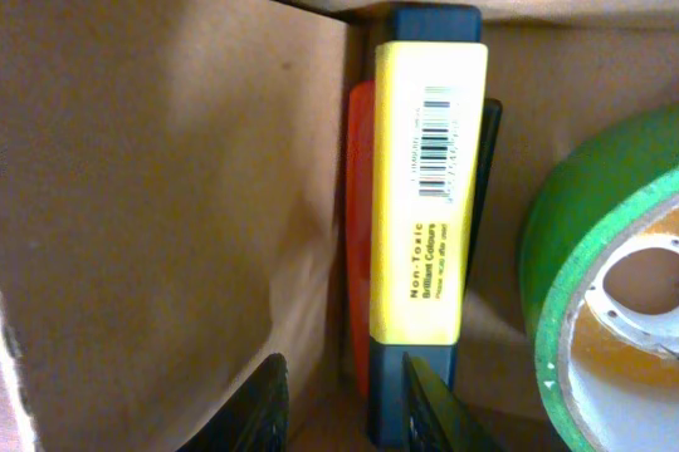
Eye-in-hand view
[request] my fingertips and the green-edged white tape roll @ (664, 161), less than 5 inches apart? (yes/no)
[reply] yes
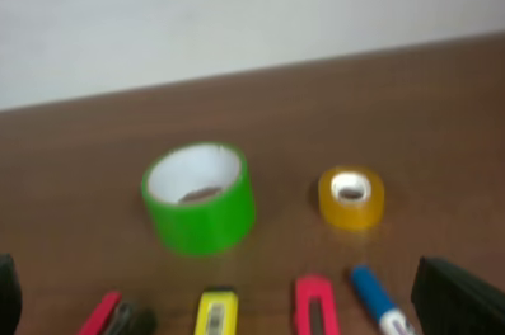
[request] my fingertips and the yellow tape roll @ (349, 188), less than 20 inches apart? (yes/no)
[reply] yes
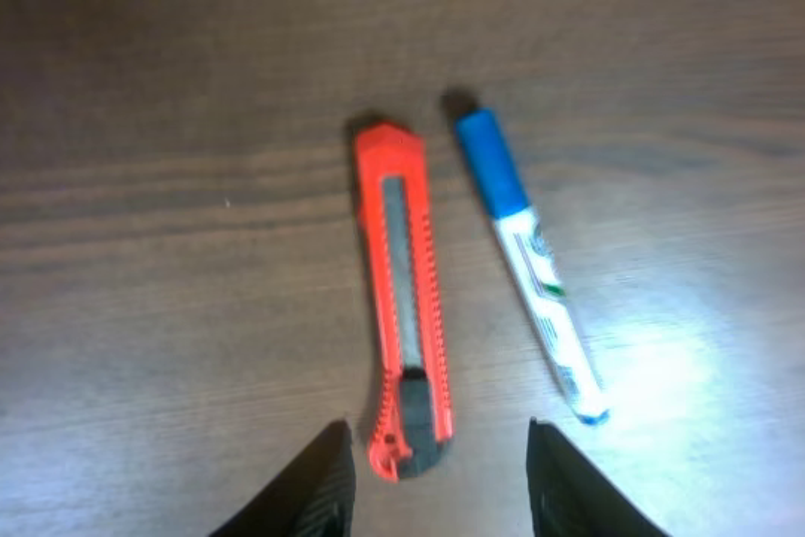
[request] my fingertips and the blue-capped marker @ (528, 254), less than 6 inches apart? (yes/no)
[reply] yes
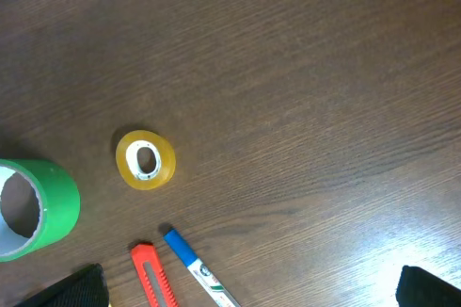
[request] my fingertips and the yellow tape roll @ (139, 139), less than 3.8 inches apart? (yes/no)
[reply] no
